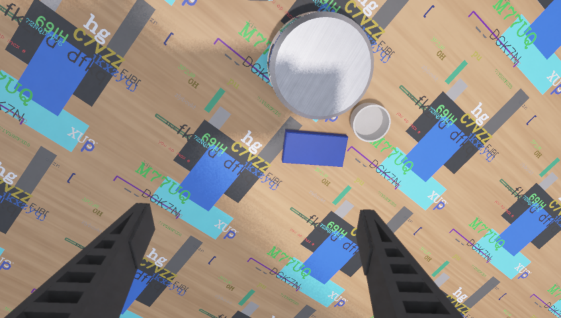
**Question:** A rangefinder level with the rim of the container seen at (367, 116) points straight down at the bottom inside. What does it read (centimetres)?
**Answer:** Around 1.3 centimetres

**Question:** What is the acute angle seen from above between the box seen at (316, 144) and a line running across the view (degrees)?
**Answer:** Around 7 degrees

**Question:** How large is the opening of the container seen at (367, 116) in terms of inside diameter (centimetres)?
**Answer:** Around 3.2 centimetres

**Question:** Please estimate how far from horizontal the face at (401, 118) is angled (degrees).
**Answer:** Around 0 degrees

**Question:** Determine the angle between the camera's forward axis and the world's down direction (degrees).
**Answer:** Around 22 degrees

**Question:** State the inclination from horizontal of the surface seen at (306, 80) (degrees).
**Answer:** Around 0 degrees

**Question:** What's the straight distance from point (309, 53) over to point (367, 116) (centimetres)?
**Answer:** Around 9.2 centimetres

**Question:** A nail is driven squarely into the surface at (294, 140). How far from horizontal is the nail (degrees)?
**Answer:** Around 90 degrees

